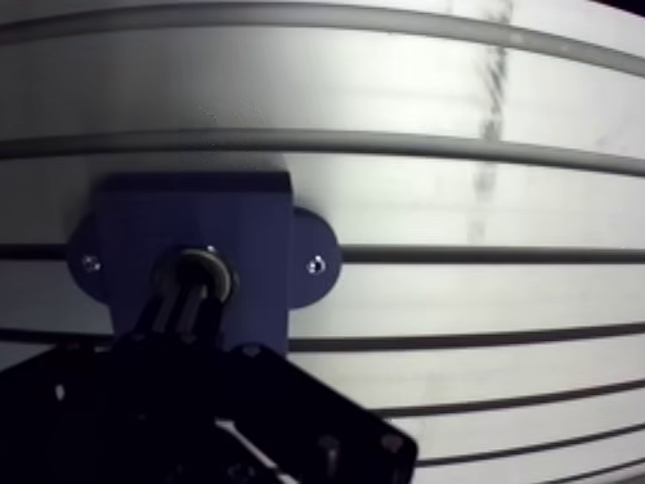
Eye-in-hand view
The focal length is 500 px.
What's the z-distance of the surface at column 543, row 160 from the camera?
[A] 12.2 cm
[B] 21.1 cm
[B] 21.1 cm

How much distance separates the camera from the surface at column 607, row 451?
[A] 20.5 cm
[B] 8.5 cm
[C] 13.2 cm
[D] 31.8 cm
[D] 31.8 cm

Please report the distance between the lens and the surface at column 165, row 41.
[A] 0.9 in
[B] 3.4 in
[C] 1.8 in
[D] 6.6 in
[D] 6.6 in

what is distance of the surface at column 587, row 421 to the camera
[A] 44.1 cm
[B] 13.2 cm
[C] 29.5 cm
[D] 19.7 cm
[C] 29.5 cm

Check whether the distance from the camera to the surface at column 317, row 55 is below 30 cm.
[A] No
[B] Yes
[B] Yes

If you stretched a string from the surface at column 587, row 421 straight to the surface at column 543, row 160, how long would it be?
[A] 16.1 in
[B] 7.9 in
[B] 7.9 in

